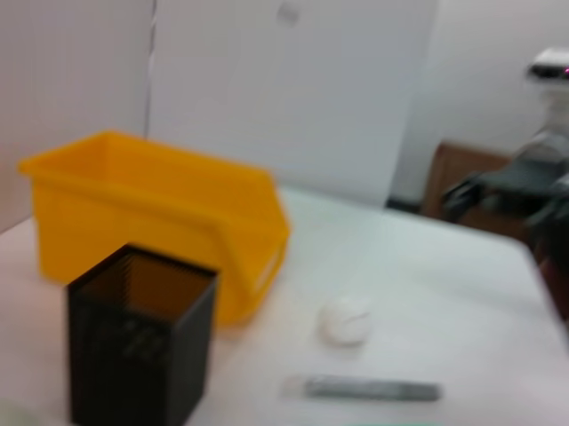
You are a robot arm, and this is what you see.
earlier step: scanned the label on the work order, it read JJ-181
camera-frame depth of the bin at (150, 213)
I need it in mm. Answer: 439
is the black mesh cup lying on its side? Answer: no, it's upright
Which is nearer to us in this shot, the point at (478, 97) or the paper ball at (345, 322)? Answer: paper ball at (345, 322)
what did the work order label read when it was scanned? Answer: the work order label read JJ-181.
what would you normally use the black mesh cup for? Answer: holding pens and pencils
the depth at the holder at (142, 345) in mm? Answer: 316
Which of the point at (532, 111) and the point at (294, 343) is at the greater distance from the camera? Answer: point at (532, 111)
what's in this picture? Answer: a blurry view of a white table with a yellow-orange plastic bin, a black mesh cup, a small white round object and a dark pen-like object, with some dark equipment off to the right.
